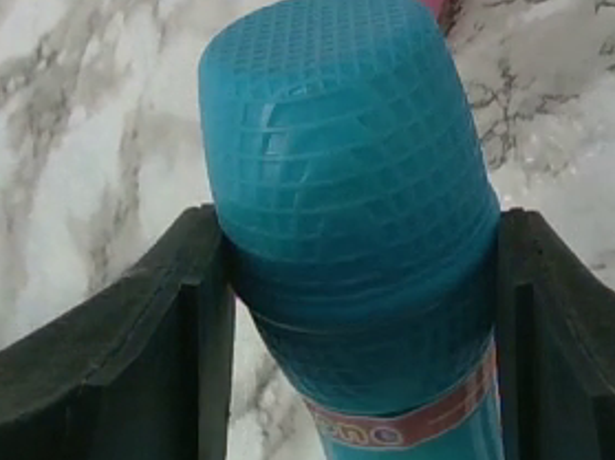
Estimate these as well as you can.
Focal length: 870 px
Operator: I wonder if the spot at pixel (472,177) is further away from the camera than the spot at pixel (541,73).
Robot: No
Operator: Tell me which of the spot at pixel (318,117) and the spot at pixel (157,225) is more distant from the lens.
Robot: The spot at pixel (157,225)
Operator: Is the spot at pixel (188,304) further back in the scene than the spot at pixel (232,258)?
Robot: No
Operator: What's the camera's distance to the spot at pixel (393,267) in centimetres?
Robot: 12.2cm
